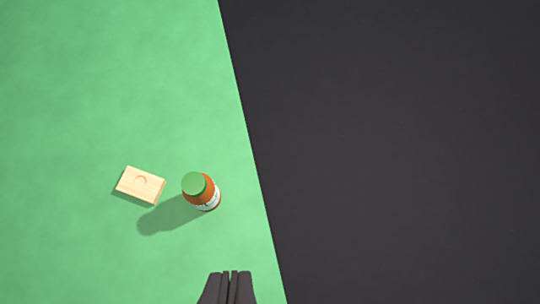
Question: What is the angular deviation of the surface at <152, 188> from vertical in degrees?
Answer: 90

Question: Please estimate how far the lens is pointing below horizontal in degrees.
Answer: 72

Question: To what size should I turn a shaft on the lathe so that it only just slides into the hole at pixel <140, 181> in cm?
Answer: 1.9

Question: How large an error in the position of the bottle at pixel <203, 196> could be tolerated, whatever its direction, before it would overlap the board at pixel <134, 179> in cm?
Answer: 4.6

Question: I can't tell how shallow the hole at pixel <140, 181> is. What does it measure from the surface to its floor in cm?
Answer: 0.3

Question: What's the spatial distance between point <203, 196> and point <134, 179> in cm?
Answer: 13.8

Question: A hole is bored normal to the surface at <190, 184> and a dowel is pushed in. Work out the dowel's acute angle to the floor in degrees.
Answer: 90

